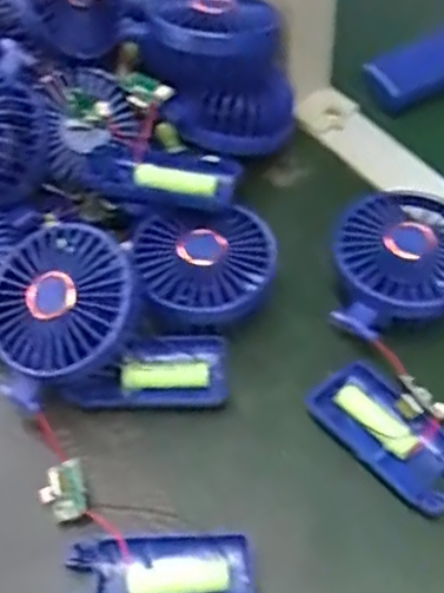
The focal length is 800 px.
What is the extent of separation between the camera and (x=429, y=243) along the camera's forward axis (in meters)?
0.49

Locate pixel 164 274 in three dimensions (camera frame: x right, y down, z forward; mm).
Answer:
(-35, -13, 487)

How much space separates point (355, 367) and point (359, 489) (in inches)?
2.80

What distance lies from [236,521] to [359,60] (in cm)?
36.9

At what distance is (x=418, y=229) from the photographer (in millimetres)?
490

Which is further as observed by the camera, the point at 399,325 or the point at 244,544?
the point at 399,325

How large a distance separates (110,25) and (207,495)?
1.064ft

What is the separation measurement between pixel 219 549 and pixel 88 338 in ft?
0.43

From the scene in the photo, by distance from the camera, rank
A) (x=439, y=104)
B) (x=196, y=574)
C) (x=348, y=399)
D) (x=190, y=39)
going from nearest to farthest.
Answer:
1. (x=196, y=574)
2. (x=348, y=399)
3. (x=190, y=39)
4. (x=439, y=104)

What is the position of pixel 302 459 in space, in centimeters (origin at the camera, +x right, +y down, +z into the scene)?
(4.5, 9.1, 44.3)

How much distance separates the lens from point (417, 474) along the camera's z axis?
1.400 ft

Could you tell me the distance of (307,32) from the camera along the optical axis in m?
0.57

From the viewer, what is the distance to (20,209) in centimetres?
50.7

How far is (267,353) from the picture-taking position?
0.47 metres

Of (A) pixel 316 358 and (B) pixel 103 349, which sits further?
(A) pixel 316 358

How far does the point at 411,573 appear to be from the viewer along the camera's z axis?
40.3 centimetres

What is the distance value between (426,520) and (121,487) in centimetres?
16.5

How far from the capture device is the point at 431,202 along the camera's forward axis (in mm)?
505

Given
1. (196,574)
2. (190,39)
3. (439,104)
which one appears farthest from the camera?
(439,104)

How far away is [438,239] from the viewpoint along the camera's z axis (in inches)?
19.22

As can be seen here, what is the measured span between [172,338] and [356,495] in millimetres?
138

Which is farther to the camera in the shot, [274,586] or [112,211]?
[112,211]

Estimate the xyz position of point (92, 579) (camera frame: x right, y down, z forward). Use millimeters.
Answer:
(-65, 143, 398)
